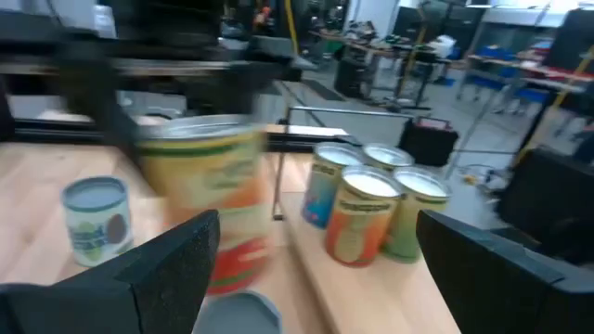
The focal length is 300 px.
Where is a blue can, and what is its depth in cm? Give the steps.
Location: (337, 156)
Edges: (303, 216), (346, 143)
Span in pixels = √((346 − 303)² + (216 − 143)²) = 85 px
Real span ≈ 11.5 cm
Depth = focal length × real span / span in pixels = 300 × 11.5 / 85 = 40.6 cm
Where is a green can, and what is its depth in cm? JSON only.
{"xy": [428, 193], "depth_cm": 32.5}
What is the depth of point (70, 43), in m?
0.144
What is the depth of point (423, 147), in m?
2.721
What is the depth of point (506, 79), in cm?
511.2
